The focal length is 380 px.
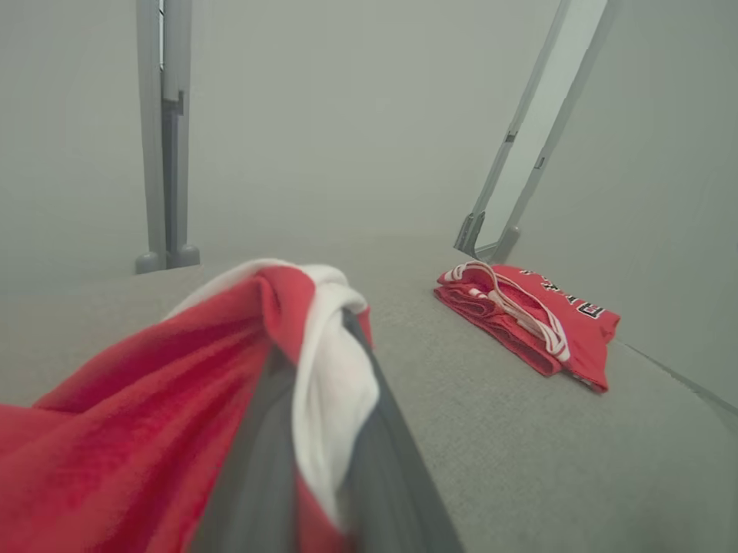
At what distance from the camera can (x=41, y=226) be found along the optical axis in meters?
0.492

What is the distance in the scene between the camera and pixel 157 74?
515mm

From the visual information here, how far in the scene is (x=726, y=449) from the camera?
37.2 centimetres

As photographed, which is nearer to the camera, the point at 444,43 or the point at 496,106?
the point at 444,43

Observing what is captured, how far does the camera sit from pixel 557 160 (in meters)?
1.111

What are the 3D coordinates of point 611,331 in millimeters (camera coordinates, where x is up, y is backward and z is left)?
(-67, -480, -290)

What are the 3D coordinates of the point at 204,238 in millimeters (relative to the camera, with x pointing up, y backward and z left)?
(74, -700, 318)

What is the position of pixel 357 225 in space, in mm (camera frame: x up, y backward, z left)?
(129, -969, 31)

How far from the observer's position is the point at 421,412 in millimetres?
294

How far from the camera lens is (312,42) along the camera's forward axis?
2.132 ft

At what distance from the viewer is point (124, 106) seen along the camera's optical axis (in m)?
0.502

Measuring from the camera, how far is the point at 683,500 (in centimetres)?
31.0

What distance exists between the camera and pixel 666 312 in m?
0.938

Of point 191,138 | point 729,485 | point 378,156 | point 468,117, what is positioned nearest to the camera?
point 729,485

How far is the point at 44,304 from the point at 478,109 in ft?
3.455

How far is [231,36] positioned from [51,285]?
1.566ft

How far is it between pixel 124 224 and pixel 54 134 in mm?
160

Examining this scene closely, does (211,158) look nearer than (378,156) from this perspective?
Yes

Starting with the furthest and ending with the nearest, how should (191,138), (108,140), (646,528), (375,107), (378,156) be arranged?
(378,156), (375,107), (191,138), (108,140), (646,528)

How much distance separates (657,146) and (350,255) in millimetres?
830

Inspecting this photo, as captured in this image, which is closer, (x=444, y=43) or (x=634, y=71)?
(x=444, y=43)

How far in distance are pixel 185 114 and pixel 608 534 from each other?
2.293 feet

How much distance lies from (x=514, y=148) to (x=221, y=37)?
93.1 centimetres
